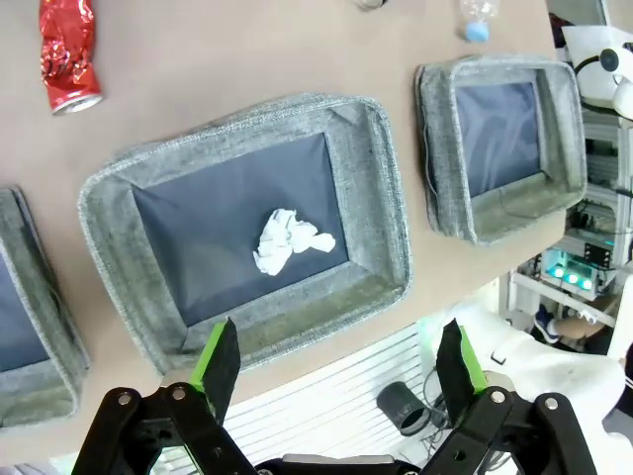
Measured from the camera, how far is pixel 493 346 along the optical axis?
25.09 inches

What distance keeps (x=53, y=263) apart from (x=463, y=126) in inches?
18.91

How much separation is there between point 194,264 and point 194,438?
287 mm

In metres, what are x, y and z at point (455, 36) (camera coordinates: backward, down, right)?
(-0.351, -0.242, 0.157)

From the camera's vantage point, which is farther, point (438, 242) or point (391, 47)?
point (438, 242)

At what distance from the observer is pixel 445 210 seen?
388mm

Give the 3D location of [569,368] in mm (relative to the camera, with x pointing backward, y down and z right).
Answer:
(-520, 231, 455)

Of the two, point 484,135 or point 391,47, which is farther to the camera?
point 484,135

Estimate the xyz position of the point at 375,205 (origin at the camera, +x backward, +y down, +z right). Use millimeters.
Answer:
(-377, -40, 57)

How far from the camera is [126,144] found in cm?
30.0

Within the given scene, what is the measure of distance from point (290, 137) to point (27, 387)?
0.42 meters

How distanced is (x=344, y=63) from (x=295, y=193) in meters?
0.14

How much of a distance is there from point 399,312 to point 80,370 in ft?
1.27

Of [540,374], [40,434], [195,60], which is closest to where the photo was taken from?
[195,60]

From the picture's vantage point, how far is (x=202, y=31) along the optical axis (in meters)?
0.29

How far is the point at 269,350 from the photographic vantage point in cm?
35.0

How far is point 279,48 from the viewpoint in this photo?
312mm

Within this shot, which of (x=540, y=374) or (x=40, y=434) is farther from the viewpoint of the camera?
(x=540, y=374)

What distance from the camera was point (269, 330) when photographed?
38.0cm

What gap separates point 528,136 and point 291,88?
0.32m

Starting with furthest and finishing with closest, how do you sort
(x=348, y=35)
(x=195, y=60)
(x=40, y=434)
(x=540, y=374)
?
(x=540, y=374) > (x=40, y=434) > (x=348, y=35) > (x=195, y=60)

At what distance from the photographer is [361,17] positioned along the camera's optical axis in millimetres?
321

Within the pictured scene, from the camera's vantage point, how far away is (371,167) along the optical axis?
36.4cm
